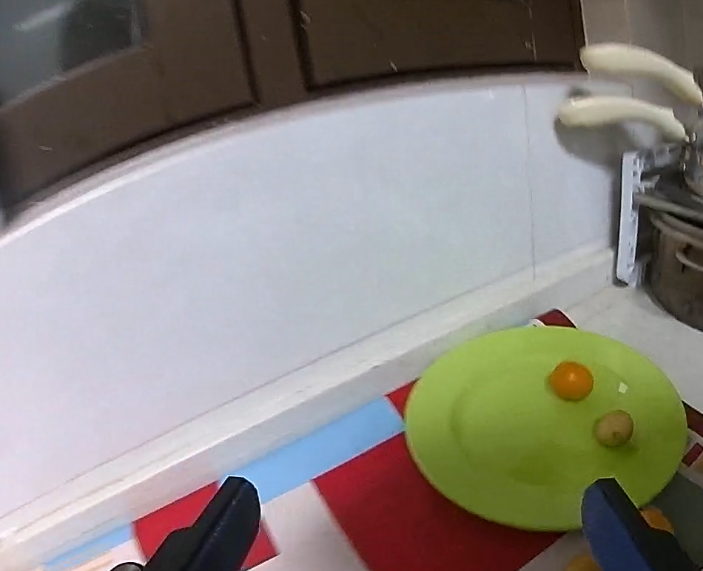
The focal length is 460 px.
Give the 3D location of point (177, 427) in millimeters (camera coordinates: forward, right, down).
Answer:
(329, -140, 106)

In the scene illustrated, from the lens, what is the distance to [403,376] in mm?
388

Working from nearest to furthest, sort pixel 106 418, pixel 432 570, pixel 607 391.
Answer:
pixel 432 570 < pixel 106 418 < pixel 607 391

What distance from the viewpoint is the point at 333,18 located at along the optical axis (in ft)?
1.128

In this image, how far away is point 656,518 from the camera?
0.194 metres

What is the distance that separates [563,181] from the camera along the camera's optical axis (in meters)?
0.427

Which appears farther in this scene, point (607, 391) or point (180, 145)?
point (607, 391)

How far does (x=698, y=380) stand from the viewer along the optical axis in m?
0.318

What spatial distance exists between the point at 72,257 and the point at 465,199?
12.23 inches

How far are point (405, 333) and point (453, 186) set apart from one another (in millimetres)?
133

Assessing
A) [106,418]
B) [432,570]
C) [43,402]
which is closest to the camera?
[432,570]

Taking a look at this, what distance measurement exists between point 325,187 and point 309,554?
0.841 feet

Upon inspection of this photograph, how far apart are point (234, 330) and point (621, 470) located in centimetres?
29.7

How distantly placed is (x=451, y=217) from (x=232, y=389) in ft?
0.753

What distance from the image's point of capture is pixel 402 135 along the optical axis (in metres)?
0.337

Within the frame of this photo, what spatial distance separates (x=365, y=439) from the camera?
34.8 centimetres

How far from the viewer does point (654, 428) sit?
0.890ft

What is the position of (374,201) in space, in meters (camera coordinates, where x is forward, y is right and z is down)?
(0.346, 0.017, -0.065)

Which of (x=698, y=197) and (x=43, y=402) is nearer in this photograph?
(x=43, y=402)

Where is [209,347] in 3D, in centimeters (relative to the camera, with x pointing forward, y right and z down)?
(32.4, -10.6, 4.3)

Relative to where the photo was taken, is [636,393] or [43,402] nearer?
[43,402]

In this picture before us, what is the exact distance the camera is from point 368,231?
0.353m

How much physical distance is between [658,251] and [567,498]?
1.023 feet
